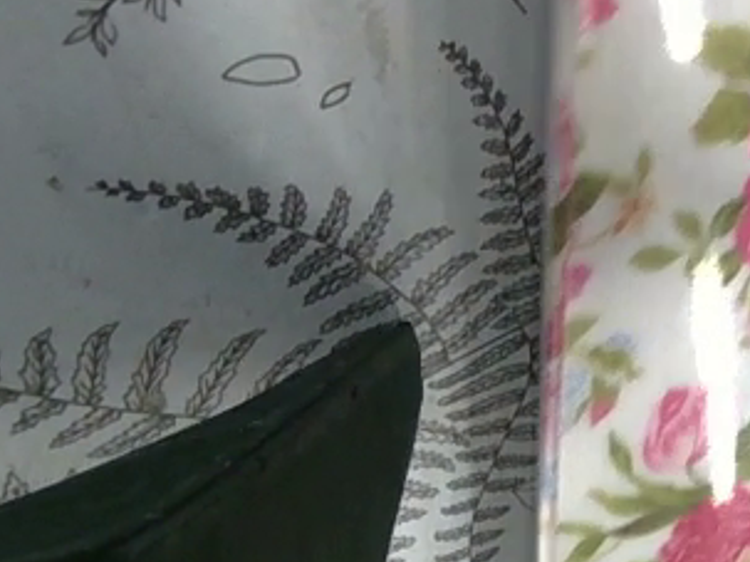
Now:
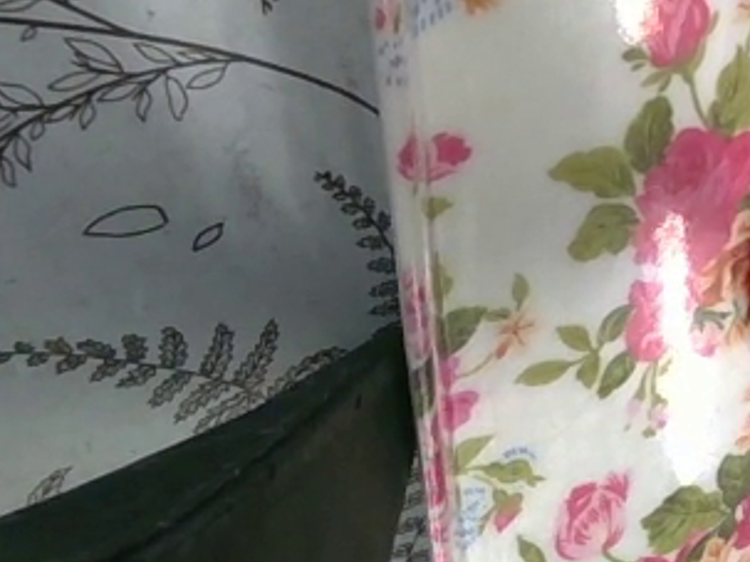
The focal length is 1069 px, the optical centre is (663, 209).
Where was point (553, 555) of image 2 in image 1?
[639, 462]
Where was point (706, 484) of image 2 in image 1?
out of view
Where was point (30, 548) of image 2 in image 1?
on the gripper
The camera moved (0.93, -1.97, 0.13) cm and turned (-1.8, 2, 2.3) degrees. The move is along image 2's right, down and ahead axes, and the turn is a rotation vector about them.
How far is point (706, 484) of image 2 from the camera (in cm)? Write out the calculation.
Match in image 1: out of view, so can't triangulate
Estimated depth ≈ 20.3 cm
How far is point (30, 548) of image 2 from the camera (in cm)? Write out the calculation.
Match in image 1: it moves with the camera, so can't triangulate
Estimated depth ≈ 6.9 cm
